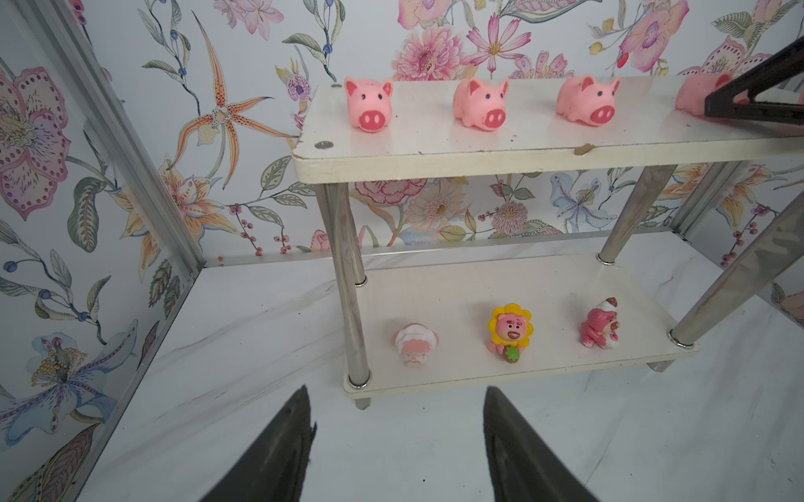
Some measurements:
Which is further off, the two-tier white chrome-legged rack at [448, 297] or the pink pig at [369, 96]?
The farther one is the two-tier white chrome-legged rack.
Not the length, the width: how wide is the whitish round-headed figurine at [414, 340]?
The whitish round-headed figurine at [414, 340]: about 49 mm.
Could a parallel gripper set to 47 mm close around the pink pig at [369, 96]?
yes
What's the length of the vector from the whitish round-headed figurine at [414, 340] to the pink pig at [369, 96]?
About 254 mm apart.
